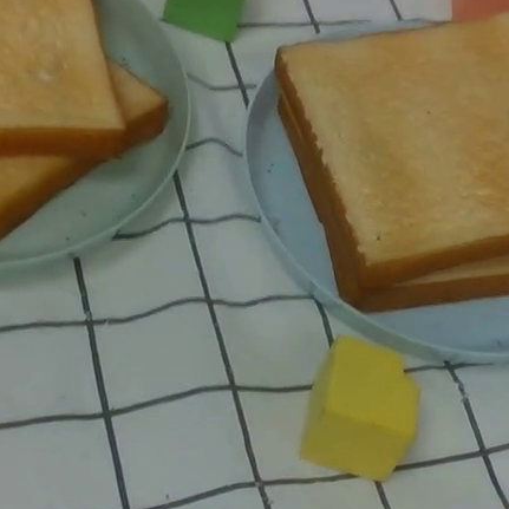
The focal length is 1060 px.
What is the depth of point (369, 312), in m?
0.441
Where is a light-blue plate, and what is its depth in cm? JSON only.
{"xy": [508, 328], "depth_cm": 45.7}
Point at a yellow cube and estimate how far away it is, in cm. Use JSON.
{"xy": [361, 405], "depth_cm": 37.8}
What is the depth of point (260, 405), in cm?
40.6
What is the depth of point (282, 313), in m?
0.432
